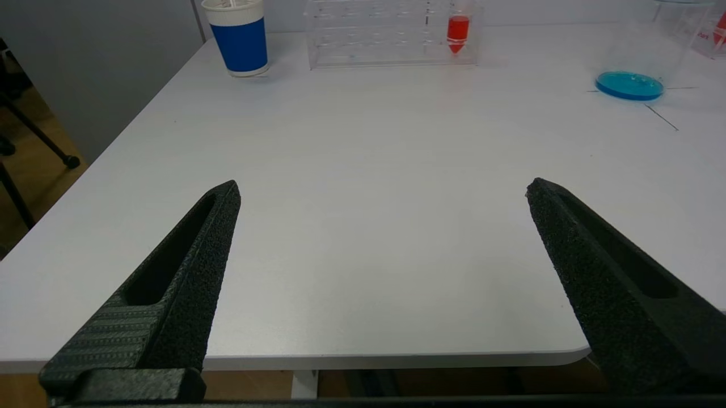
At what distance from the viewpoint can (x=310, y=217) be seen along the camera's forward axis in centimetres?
29.8

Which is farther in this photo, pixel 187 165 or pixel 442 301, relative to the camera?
pixel 187 165

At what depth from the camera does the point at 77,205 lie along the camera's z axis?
0.321m

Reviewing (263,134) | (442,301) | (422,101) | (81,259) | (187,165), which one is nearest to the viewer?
(442,301)

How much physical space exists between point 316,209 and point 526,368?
190 mm

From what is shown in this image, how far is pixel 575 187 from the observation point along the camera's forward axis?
1.024ft

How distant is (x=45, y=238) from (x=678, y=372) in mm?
386

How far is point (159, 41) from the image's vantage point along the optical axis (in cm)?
72.6

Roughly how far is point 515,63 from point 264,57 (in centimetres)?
35.4

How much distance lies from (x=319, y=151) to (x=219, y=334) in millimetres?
201

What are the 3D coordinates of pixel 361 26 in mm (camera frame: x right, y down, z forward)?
(4, -283, 590)

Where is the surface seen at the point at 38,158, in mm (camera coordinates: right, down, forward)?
(-1563, -209, 1763)

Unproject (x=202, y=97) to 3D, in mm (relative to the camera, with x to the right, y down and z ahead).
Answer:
(-203, -134, 470)

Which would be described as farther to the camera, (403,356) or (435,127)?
(435,127)

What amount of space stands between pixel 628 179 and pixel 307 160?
0.950 ft

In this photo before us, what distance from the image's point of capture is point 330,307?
237 mm

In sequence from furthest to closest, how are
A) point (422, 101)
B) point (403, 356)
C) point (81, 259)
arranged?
point (422, 101), point (81, 259), point (403, 356)

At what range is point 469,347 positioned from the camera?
0.214 meters

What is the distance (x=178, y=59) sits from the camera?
0.756 metres

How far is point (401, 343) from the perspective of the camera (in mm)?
217

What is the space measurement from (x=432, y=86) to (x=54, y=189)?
1.826m

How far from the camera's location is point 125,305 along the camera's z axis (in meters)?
0.074

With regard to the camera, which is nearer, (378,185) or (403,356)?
(403,356)
